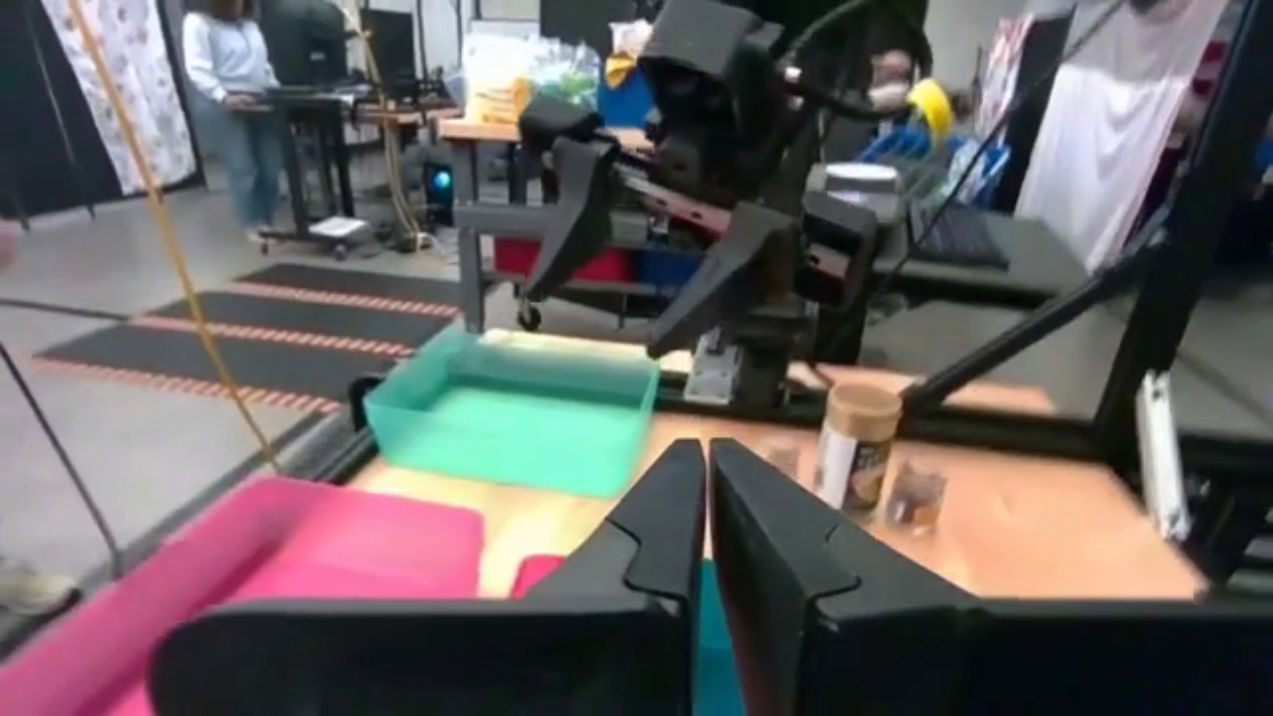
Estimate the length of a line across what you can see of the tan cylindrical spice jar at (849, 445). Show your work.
Real span ≈ 5.8 cm
Edge pixels: (819, 440), (890, 454)
Span in the image = √((890 − 819)² + (454 − 440)²) = 72 px
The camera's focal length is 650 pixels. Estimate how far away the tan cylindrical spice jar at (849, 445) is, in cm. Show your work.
Depth = focal length × real span ÷ span in the image = 650 × 5.8 ÷ 72 = 52.4 cm
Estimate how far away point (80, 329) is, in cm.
301.9
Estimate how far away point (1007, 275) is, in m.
1.078
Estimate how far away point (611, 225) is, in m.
0.335
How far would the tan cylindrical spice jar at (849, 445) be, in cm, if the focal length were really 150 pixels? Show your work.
Depth = focal length × real span ÷ span in the image = 150 × 5.8 ÷ 72 = 12.1 cm
